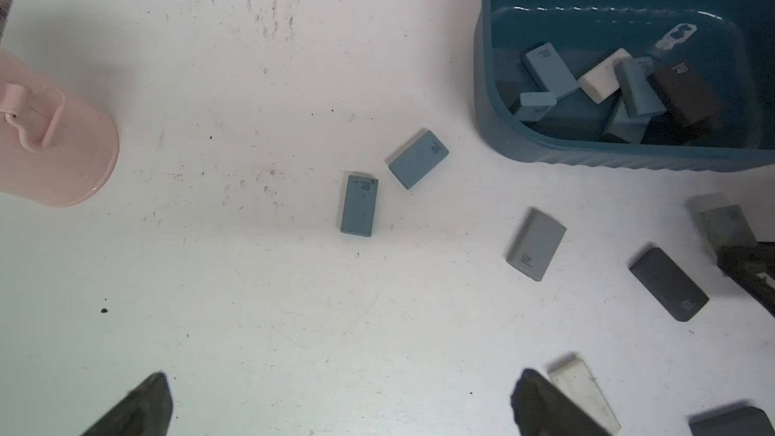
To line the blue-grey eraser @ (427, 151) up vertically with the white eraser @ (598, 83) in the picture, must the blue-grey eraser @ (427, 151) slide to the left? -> no
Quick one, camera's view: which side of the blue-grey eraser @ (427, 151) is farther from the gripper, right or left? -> right
